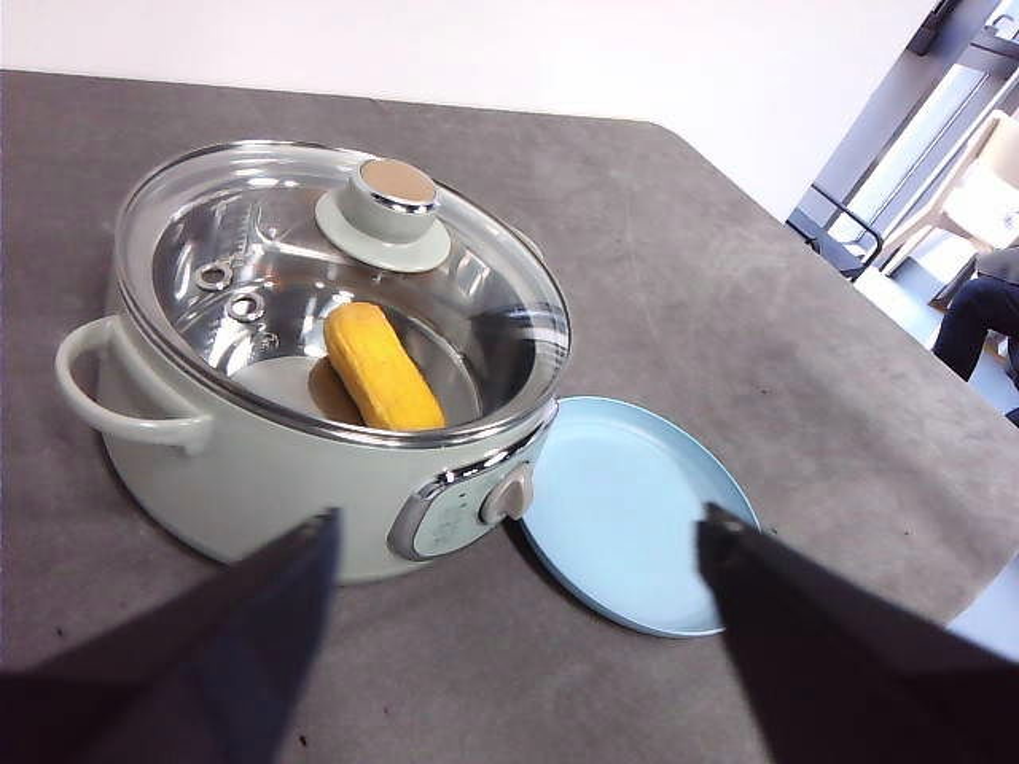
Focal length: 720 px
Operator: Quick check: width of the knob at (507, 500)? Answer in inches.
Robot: 1.3 inches.
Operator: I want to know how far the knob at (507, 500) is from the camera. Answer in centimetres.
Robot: 38.6 centimetres.
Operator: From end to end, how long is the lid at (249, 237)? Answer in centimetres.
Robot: 23.4 centimetres.
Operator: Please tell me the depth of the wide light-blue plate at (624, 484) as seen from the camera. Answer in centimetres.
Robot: 54.3 centimetres.
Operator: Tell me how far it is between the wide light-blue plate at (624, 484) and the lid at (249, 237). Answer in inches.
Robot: 12.2 inches.
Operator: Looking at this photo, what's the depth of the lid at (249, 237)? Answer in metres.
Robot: 0.425 metres.
